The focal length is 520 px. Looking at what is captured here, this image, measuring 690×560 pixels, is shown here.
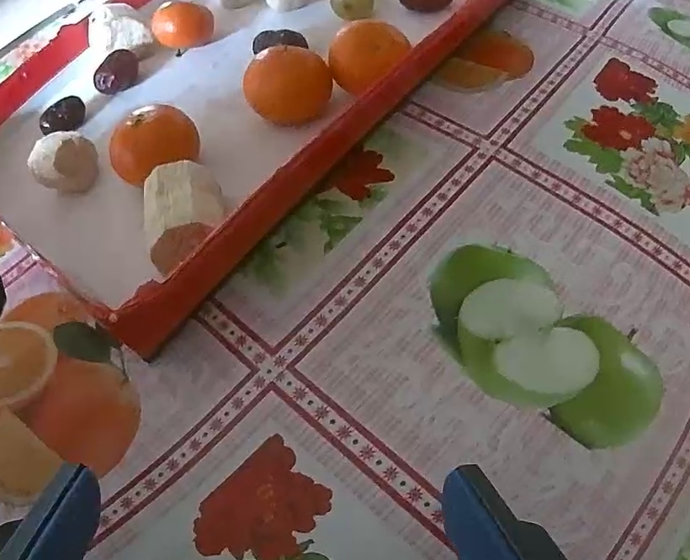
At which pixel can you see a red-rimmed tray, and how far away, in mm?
(337,141), 183 mm

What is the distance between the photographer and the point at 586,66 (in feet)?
0.746

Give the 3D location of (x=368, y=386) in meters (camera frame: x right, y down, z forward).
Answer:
(0.007, 0.032, 0.155)

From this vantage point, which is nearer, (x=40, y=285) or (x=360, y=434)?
(x=360, y=434)

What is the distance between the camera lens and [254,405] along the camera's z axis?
0.155 m

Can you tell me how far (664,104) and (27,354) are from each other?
306 mm

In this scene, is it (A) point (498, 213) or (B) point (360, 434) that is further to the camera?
(A) point (498, 213)

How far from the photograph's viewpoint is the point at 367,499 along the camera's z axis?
136 millimetres

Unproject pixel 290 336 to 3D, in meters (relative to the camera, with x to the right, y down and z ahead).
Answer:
(-0.018, 0.018, 0.167)

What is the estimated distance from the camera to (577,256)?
0.565 feet

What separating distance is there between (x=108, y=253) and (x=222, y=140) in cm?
7.0

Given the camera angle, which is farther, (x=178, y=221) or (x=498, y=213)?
(x=498, y=213)

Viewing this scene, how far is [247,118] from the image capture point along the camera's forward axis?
0.729ft

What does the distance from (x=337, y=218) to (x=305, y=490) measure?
9.8 centimetres

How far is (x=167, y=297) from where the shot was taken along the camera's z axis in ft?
0.501

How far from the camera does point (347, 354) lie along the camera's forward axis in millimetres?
162

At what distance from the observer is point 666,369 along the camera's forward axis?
14.7 cm

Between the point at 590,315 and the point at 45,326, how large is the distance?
7.87 inches
